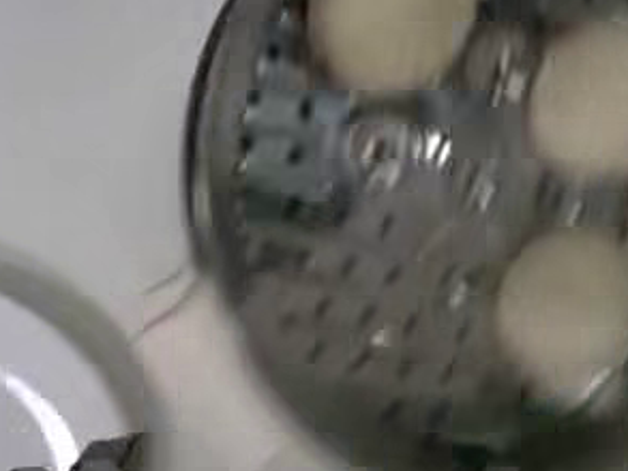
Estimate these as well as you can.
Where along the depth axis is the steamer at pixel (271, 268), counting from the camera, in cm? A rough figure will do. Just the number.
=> 34
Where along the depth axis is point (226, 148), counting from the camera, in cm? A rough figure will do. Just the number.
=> 33
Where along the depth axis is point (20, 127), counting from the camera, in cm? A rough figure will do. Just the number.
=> 44
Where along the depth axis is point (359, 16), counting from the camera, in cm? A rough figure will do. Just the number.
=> 30
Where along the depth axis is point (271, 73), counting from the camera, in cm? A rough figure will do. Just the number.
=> 33
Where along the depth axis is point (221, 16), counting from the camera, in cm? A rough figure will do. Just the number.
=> 31
